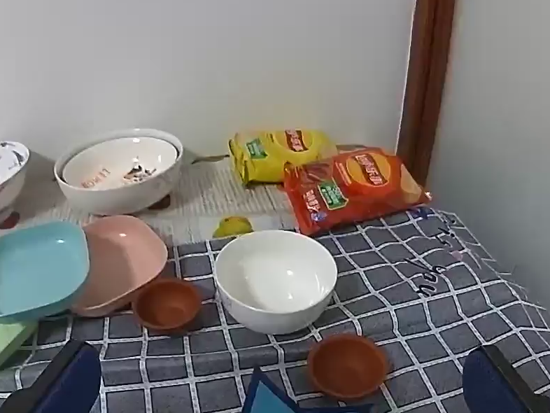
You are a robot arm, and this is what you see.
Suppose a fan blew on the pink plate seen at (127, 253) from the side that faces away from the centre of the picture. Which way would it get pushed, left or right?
right
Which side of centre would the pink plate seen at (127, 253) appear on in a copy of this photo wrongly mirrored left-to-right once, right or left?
right
